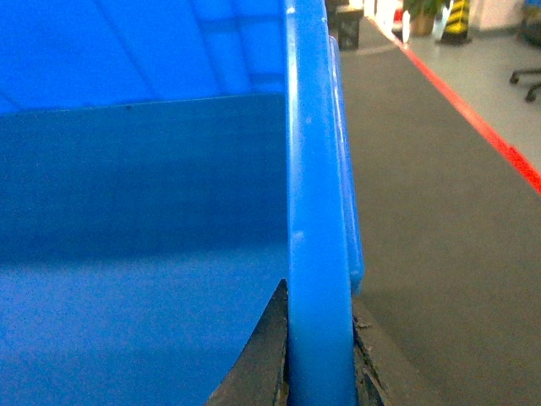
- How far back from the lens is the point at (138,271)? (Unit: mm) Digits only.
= 267
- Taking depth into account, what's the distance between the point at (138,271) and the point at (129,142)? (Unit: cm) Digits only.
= 11.3
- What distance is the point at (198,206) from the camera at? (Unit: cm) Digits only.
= 28.3
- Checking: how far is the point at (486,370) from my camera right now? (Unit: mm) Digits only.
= 347
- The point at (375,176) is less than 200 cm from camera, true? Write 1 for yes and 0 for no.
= 1
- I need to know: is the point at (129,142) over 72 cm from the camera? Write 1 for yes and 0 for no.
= 0
